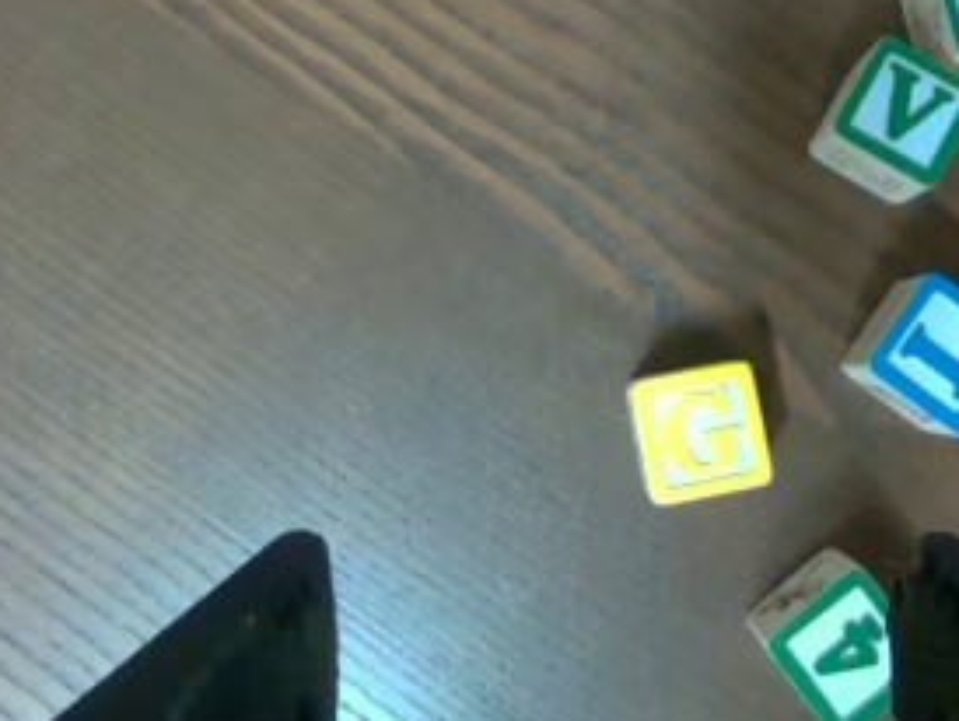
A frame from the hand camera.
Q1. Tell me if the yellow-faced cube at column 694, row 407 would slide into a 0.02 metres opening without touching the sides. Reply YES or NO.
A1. NO

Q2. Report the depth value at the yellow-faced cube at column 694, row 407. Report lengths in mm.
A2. 276

